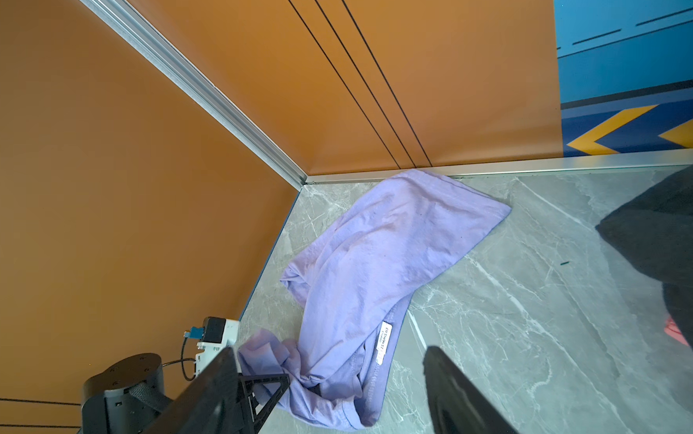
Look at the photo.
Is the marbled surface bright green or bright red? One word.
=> Neither
i need the depth for the blue wall strip @ [572, 116]
Use a full sentence.
=> Looking through the camera, the blue wall strip @ [572, 116] is about 360 millimeters away.
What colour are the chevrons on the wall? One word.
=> Yellow
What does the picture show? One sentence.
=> A crumpled lilac cloth with a white label lies on a grey marbled surface beside orange panels, with black gripper parts at the bottom and a dark item at the right.
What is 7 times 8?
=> It's 56.
Estimate the depth separation of the small white label @ [384, 342] relative to the surface at [543, 283]. Use a full sentence.
=> Relative to the camera, the small white label @ [384, 342] is deeper than the surface at [543, 283] by 70 millimeters.
Could you work out the distance between the blue wall strip @ [572, 116] and the small white label @ [384, 342]? Use a full sentence.
=> The distance of the blue wall strip @ [572, 116] from the small white label @ [384, 342] is about 386 millimeters.
